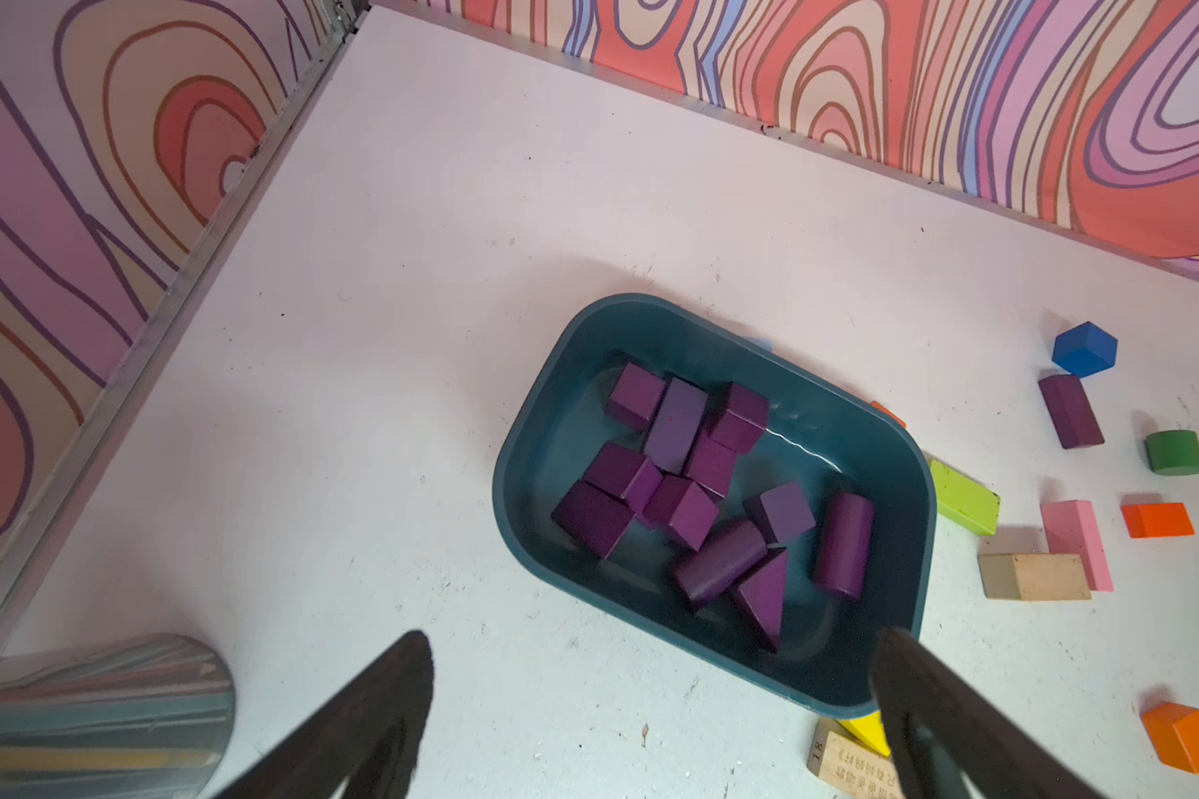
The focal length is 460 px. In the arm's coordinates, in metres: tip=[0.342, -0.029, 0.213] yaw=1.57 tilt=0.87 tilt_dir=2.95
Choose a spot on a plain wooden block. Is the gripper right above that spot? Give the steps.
Plain wooden block: pixel (1013, 575)
Where the gripper would land: (579, 617)
Error right in the image ≈ 0.291 m
Error up in the image ≈ 0.022 m
Image right, in the arm's axes = (cos(yaw), sin(yaw)) = (cos(1.57), sin(1.57)) = (0.001, 1.000)
Image up, in the arm's axes = (-sin(yaw), cos(yaw)) = (-1.000, 0.001)
Move = error right × image right + error up × image up = 0.291 × (0.001, 1.000) + 0.022 × (-1.000, 0.001) = (-0.022, 0.291) m
Target = tip + move = (0.342, -0.029) + (-0.022, 0.291) = (0.320, 0.262) m
Length of the move = √((-0.022)² + 0.291²) = 0.292 m
Lined up (within 0.02 m)? 0.292 ≥ 0.02, so no
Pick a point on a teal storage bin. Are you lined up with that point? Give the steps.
Teal storage bin: pixel (833, 445)
Where the gripper would land: (579, 617)
Error right in the image ≈ 0.171 m
Error up in the image ≈ 0.103 m
Image right, in the arm's axes = (cos(yaw), sin(yaw)) = (cos(1.57), sin(1.57)) = (0.001, 1.000)
Image up, in the arm's axes = (-sin(yaw), cos(yaw)) = (-1.000, 0.001)
Move = error right × image right + error up × image up = 0.171 × (0.001, 1.000) + 0.103 × (-1.000, 0.001) = (-0.103, 0.171) m
Target = tip + move = (0.342, -0.029) + (-0.103, 0.171) = (0.239, 0.142) m
Length of the move = √((-0.103)² + 0.171²) = 0.200 m
Lined up (within 0.02 m)? 0.200 ≥ 0.02, so no
